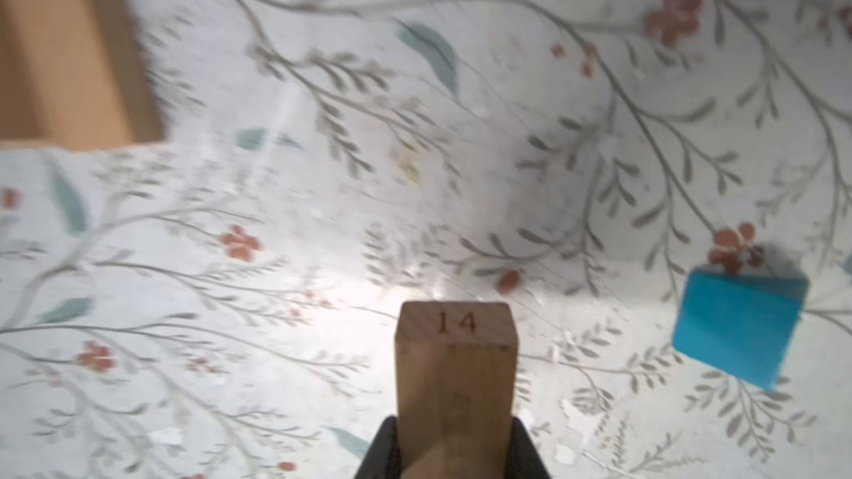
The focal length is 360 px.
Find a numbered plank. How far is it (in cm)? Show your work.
Pixel: (456, 340)
Edges: (398, 430), (510, 430)
Size in the image = 510 − 398 = 112 px
True size ≈ 2.4 cm
Distance from the camera = focal length × true size ÷ size in the image = 360 × 2.4 ÷ 112 = 7.7 cm
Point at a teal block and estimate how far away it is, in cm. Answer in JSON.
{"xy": [737, 320], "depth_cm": 11.8}
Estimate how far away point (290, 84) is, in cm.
11.9
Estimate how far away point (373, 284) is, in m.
0.137
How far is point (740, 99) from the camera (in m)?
0.112
